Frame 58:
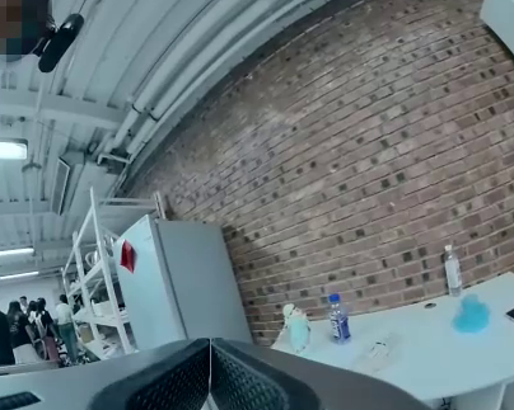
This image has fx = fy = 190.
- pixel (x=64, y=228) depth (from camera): 2.65 metres
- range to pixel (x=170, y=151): 1.67 metres
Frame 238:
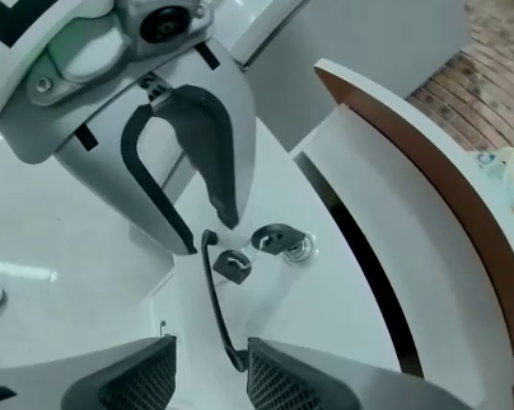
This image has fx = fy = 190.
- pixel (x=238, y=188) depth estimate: 0.13 metres
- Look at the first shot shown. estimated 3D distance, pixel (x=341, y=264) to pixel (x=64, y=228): 4.55 metres
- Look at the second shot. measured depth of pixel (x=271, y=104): 0.52 metres
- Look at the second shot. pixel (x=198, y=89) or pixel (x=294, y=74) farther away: pixel (x=294, y=74)
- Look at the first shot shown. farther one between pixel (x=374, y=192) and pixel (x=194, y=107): pixel (x=194, y=107)
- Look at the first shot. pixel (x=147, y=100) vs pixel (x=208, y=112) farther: pixel (x=208, y=112)
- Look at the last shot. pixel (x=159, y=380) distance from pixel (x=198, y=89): 0.15 metres
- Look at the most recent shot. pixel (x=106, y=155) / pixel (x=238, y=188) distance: 0.08 metres
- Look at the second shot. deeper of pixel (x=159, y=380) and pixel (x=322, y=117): pixel (x=322, y=117)
